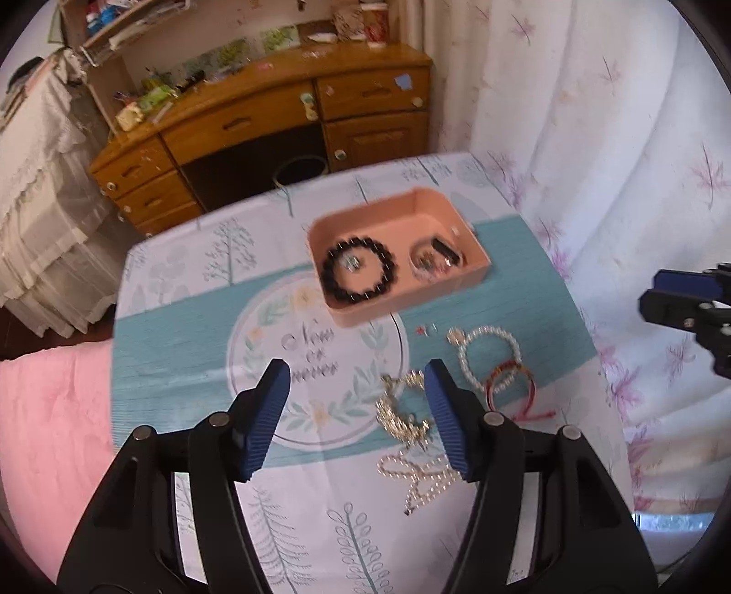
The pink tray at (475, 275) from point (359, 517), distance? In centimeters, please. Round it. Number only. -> 28
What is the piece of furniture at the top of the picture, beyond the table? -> A wooden desk with drawers
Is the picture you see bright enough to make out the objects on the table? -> Yes, the table is well lit and the objects on it can be made out, though the image is a little soft.
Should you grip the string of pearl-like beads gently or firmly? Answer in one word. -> Gently
